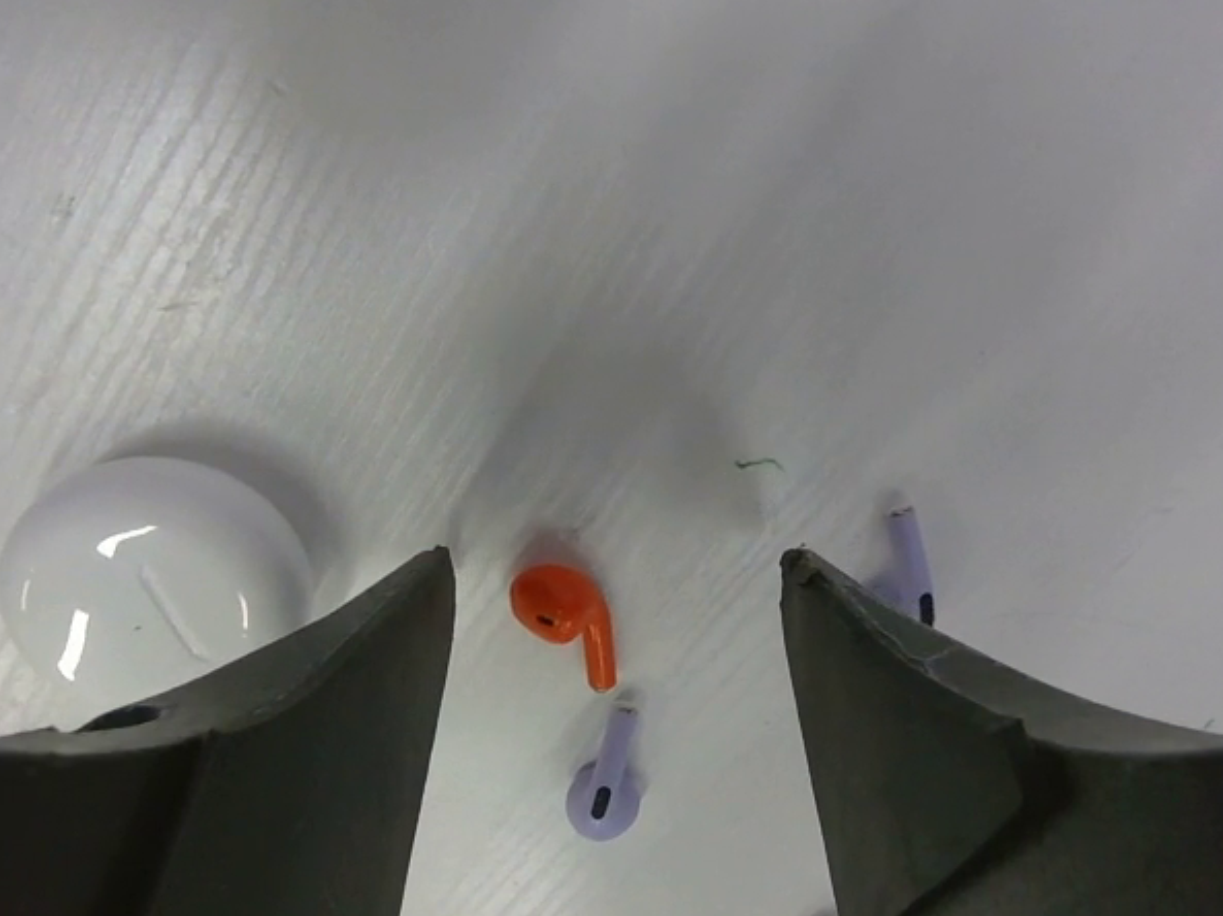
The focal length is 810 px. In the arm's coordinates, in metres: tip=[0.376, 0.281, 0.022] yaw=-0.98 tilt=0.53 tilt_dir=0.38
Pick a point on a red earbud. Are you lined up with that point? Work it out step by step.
Red earbud: at (562, 613)
Where the gripper would land: (611, 544)
Gap right in the picture ~ -0.010 m
Gap up in the picture ~ -0.010 m
Picture right, in the arm's axes = (cos(yaw), sin(yaw)) = (cos(-0.98), sin(-0.98)) = (0.557, -0.830)
Picture up, in the arm's axes = (-sin(yaw), cos(yaw)) = (0.830, 0.557)
Move = gap right * picture right + gap up * picture up = -0.010 * (0.557, -0.830) + (-0.010) * (0.830, 0.557) = (-0.014, 0.003) m
New position = tip + move = (0.376, 0.281) + (-0.014, 0.003) = (0.362, 0.284) m
Length of the move = sqrt((-0.014)**2 + 0.003**2) = 0.014 m
Lined up (within 0.02 m)? 0.014 < 0.02, so yes
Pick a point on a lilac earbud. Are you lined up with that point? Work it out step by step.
Lilac earbud: at (603, 793)
Where the gripper would land: (611, 544)
Gap right in the picture ~ -0.003 m
Gap up in the picture ~ -0.053 m
Picture right, in the arm's axes = (cos(yaw), sin(yaw)) = (cos(-0.98), sin(-0.98)) = (0.557, -0.830)
Picture up, in the arm's axes = (-sin(yaw), cos(yaw)) = (0.830, 0.557)
Move = gap right * picture right + gap up * picture up = -0.003 * (0.557, -0.830) + (-0.053) * (0.830, 0.557) = (-0.046, -0.027) m
New position = tip + move = (0.376, 0.281) + (-0.046, -0.027) = (0.330, 0.254) m
Length of the move = sqrt((-0.046)**2 + (-0.027)**2) = 0.053 m
Lined up (within 0.02 m)? 0.053 >= 0.02, so no
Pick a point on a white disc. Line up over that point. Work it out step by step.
White disc: at (153, 576)
Where the gripper would land: (611, 544)
Gap right in the picture ~ -0.077 m
Gap up in the picture ~ 0.007 m (measured parallel to the ground, though from here the point appears below the landing spot)
Picture right, in the arm's axes = (cos(yaw), sin(yaw)) = (cos(-0.98), sin(-0.98)) = (0.557, -0.830)
Picture up, in the arm's axes = (-sin(yaw), cos(yaw)) = (0.830, 0.557)
Move = gap right * picture right + gap up * picture up = -0.077 * (0.557, -0.830) + 0.007 * (0.830, 0.557) = (-0.037, 0.068) m
New position = tip + move = (0.376, 0.281) + (-0.037, 0.068) = (0.339, 0.349) m
Length of the move = sqrt((-0.037)**2 + 0.068**2) = 0.077 m
Lined up to begin with (within 0.02 m)? 0.077 >= 0.02, so no
